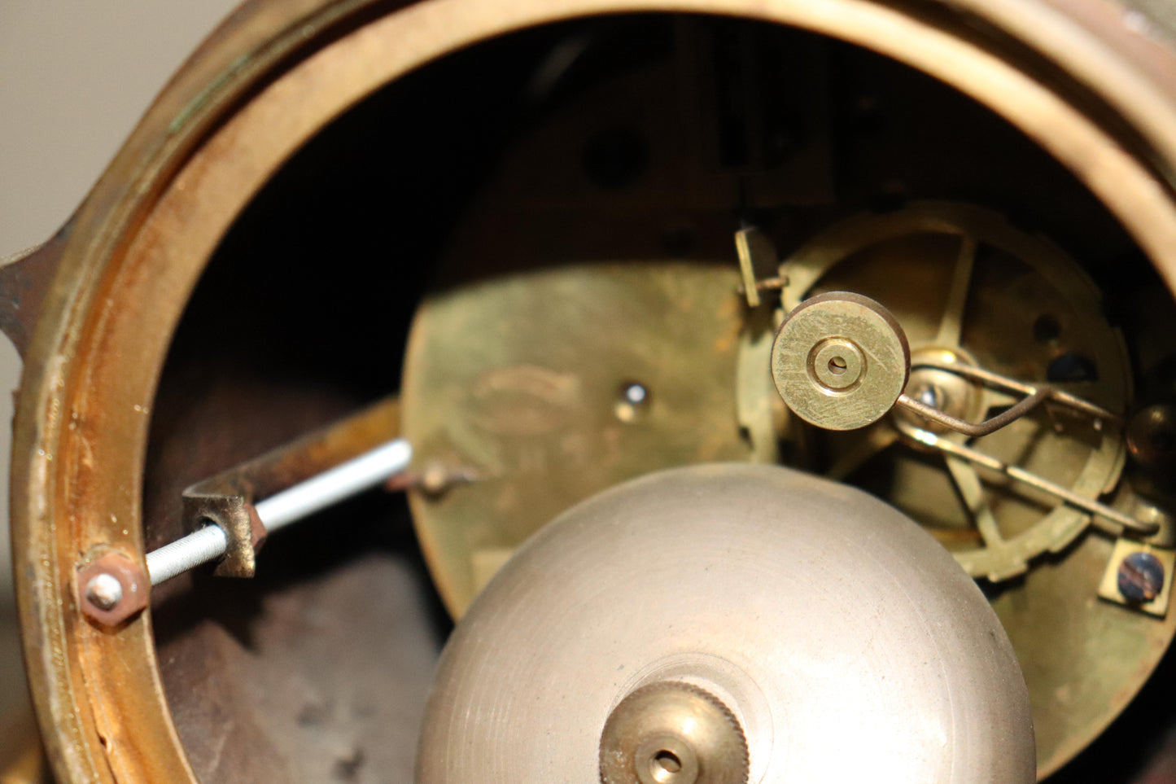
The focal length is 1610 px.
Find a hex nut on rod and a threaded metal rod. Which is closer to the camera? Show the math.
Hex nut on rod: pixel (111, 589), depth ≈ 15.7 cm
Threaded metal rod: pixel (283, 509), depth ≈ 18.8 cm
Compare the depths: 15.7 < 18.8
Answer: hex nut on rod
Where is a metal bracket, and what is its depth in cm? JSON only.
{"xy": [229, 522], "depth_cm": 17.1}
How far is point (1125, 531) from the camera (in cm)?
17.7
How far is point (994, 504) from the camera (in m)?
0.186
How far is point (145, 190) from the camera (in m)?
0.155
